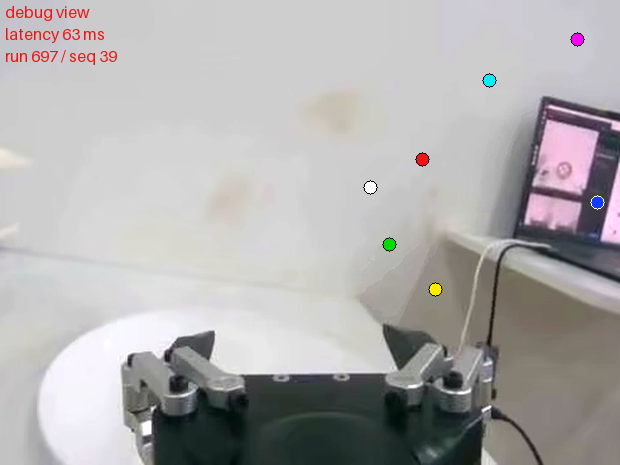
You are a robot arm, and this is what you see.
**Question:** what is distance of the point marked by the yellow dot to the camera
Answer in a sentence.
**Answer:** That's 0.825 meters.

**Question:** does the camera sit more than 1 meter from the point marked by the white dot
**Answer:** Nope

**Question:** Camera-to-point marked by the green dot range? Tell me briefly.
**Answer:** 0.785 meters, roughly.

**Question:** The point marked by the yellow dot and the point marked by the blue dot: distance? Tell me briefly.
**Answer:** Just about 0.332 meters.

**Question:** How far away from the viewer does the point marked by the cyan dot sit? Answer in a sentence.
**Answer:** That's 0.758 meters.

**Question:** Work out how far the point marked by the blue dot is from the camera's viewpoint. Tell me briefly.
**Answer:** Somewhere near 0.796 meters.

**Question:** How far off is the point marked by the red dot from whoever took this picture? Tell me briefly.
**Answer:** Estimated at 0.763 meters.

